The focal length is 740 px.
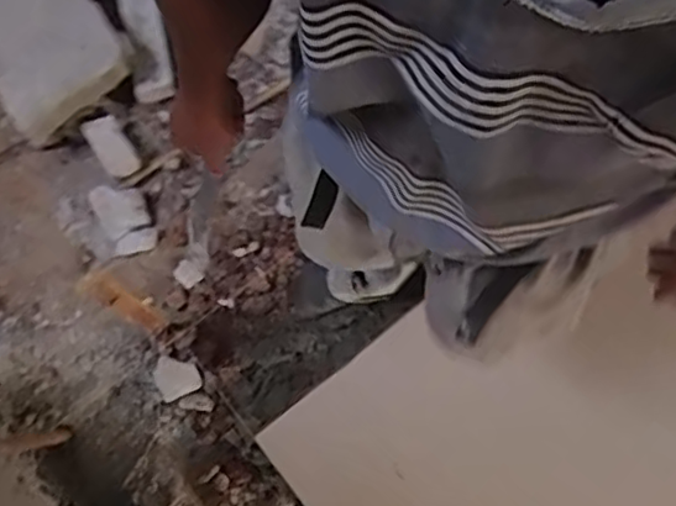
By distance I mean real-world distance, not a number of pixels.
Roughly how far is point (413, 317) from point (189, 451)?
47.7 cm

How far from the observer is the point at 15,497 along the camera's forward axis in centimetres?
120.5

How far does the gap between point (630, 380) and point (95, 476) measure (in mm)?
1070

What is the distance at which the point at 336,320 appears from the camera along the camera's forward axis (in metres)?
1.348

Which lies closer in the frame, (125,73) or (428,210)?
(428,210)

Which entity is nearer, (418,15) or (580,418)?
(418,15)

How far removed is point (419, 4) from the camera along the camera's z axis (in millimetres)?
335

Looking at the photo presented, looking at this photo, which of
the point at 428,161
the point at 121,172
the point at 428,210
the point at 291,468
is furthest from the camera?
the point at 121,172

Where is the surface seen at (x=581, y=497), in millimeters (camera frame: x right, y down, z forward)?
(484, 488, 1480)

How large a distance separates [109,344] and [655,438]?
44.17 inches

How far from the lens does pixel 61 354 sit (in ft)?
4.537

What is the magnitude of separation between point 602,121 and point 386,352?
0.996 meters

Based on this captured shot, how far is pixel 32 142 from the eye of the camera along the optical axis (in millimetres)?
1484

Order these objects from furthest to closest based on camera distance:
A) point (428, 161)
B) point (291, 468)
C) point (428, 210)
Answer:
1. point (291, 468)
2. point (428, 210)
3. point (428, 161)

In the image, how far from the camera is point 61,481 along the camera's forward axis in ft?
4.326

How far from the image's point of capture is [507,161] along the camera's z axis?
17.33 inches

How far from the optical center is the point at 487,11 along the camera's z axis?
12.50 inches

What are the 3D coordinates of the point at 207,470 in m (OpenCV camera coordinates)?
(-0.239, 0.398, 1.338)

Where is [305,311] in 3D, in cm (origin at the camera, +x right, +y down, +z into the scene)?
(-6.0, 10.9, 136.3)

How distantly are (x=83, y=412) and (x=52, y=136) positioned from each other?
21.73 inches

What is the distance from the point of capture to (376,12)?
13.97 inches

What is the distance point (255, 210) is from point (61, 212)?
40.5cm

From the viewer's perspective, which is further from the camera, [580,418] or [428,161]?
[580,418]
